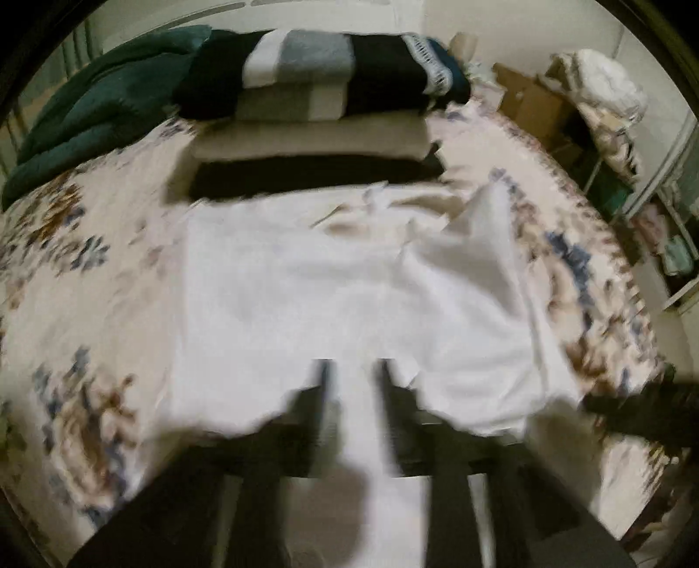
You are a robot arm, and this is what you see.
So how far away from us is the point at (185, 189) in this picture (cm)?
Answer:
It's roughly 29.4 cm from the lens.
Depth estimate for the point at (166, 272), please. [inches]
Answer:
9.2 in from the camera.
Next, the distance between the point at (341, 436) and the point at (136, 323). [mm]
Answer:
Somewhere around 220 mm.
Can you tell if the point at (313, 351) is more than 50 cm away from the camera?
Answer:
No
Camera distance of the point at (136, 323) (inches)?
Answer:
8.0 in, roughly.
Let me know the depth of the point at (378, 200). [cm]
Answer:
Somewhere near 28.4 cm.
